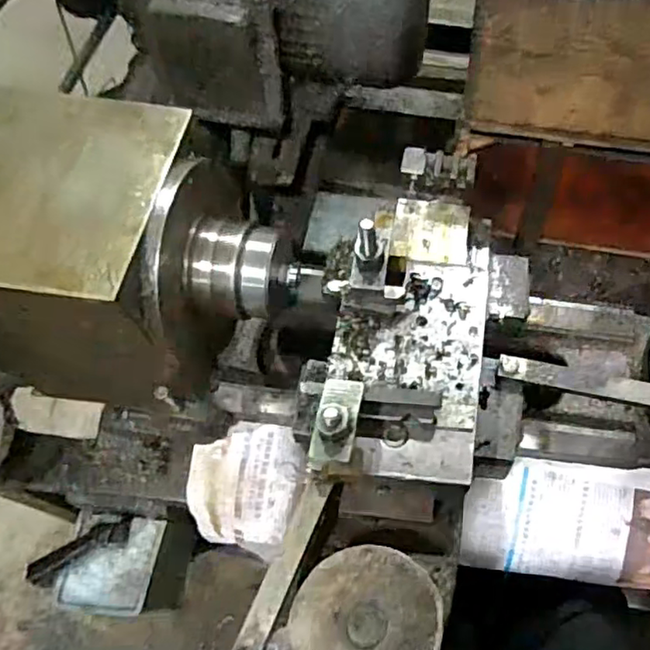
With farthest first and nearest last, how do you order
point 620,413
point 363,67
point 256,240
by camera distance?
point 363,67 → point 620,413 → point 256,240

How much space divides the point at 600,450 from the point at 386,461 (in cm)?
19.6

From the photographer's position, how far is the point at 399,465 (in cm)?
41.7

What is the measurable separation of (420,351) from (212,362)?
0.200 meters

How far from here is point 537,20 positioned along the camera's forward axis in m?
0.472

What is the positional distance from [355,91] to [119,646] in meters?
1.070

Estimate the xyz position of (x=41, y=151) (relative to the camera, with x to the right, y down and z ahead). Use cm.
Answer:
(-17.7, -11.2, 45.1)

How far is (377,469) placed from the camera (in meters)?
0.420

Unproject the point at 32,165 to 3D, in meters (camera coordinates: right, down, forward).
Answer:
(-0.180, -0.102, 0.446)

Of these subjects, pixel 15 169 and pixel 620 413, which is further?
pixel 620 413

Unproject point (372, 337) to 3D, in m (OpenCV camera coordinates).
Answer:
(0.040, 0.010, 0.466)

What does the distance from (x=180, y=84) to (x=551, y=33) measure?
1.204 ft

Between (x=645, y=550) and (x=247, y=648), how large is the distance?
0.375 meters

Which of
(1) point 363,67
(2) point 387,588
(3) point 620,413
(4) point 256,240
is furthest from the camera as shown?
(1) point 363,67

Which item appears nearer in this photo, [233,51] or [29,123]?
[29,123]

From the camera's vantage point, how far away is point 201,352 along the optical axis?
0.533 metres

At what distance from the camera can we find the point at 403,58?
0.637 meters

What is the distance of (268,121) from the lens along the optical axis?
0.655 metres

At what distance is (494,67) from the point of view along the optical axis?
51.2 centimetres

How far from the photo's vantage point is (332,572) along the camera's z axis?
0.418 metres

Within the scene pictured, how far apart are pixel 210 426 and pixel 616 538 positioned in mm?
385

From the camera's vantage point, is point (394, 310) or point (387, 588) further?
point (394, 310)

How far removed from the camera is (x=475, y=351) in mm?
451
